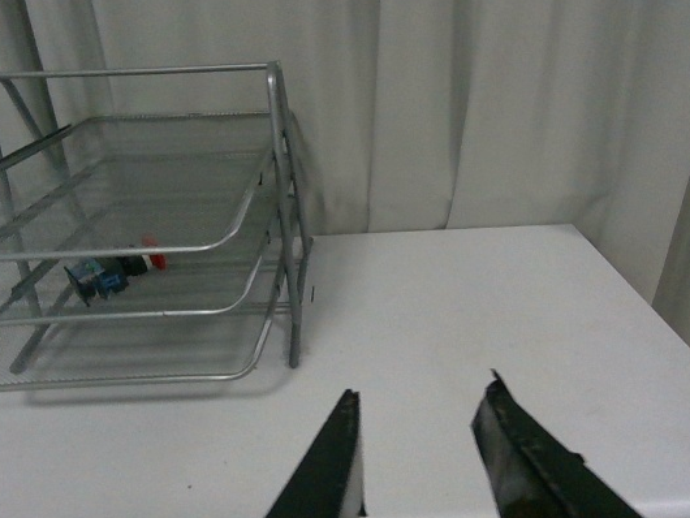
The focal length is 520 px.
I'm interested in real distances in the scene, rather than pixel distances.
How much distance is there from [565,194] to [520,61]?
206mm

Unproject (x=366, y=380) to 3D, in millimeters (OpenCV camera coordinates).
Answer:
(21, 118, 499)

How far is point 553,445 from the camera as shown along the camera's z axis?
0.252 ft

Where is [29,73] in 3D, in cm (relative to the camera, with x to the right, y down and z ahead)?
(-34.9, -20.5, 58.4)

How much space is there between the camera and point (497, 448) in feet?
0.30

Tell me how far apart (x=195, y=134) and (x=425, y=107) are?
29.5cm

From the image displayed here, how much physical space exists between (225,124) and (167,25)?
0.13m

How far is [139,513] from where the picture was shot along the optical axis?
14.95 inches

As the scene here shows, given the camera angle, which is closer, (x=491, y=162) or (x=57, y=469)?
(x=57, y=469)

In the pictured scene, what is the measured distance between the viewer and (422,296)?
2.055 ft

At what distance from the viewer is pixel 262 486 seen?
1.299 feet

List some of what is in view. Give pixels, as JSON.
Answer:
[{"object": "rack", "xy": [136, 223]}]

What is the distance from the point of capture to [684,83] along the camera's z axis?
60.8 centimetres

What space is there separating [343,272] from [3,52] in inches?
18.94

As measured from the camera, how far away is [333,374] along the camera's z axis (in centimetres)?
51.0

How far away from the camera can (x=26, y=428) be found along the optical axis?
0.46 metres

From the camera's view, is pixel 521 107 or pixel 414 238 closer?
pixel 521 107

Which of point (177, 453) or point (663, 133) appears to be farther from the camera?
point (663, 133)
